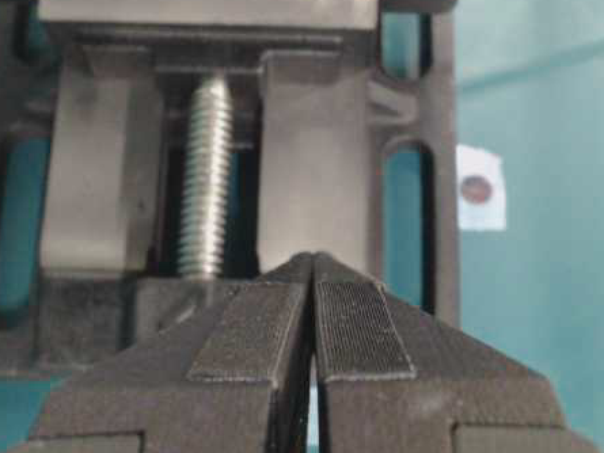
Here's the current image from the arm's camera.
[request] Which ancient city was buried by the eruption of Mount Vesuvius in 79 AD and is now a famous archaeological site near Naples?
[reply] Pompeii was buried by the eruption of Mount Vesuvius in 79 AD.
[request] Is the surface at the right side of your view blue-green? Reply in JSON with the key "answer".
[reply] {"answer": "yes"}
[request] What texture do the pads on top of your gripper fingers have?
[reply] fine parallel ridges
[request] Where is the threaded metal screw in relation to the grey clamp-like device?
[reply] in the middle of it
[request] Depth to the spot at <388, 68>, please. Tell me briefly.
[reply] 31.0 centimetres from the camera.
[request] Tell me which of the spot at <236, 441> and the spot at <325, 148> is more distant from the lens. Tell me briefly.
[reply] The spot at <325, 148>.
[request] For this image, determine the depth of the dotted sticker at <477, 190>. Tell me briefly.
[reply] The dotted sticker at <477, 190> sits about 29.5 centimetres away.
